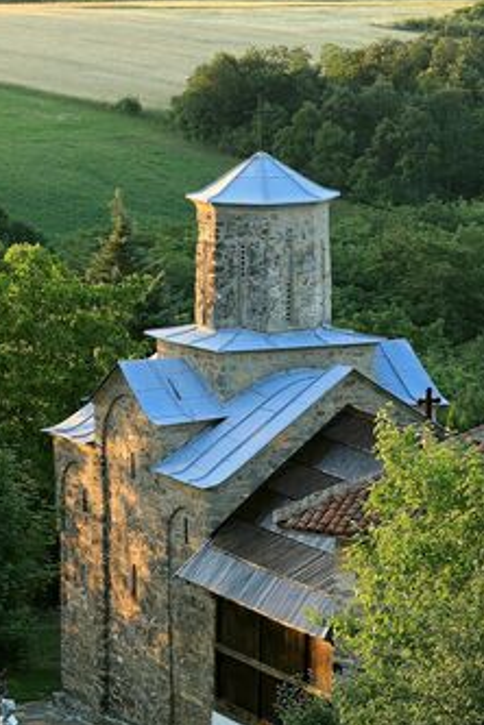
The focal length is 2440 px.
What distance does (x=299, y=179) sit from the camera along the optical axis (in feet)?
129

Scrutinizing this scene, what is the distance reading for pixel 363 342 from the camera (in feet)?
130

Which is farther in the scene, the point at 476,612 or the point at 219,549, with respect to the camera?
the point at 219,549

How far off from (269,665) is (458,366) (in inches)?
1032

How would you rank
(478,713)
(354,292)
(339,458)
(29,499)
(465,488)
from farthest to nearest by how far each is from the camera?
(354,292) > (29,499) > (339,458) > (465,488) > (478,713)

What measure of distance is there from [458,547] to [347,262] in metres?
47.8

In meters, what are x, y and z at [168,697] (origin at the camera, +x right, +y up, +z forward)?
(-1.16, -5.32, 38.69)

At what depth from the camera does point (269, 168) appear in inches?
1563

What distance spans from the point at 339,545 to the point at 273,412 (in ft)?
17.0

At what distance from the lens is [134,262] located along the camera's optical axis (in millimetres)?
68366

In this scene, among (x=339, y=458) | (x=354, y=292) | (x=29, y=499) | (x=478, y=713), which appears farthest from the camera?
(x=354, y=292)

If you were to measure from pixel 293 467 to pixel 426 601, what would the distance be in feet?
35.8

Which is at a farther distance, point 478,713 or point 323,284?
point 323,284

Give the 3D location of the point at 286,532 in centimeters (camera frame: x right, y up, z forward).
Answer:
(65, -249, 3573)

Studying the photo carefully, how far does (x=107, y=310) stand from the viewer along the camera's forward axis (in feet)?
171

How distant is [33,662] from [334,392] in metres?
10.5

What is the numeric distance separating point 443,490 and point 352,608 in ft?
13.3

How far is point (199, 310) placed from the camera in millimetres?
39997

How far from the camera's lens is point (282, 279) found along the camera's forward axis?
39.3 metres

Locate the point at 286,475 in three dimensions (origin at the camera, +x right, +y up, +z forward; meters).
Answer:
(0.68, -1.72, 37.12)

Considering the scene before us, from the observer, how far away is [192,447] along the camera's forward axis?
3836cm

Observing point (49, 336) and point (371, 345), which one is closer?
point (371, 345)

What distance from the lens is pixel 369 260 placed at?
74.6 meters
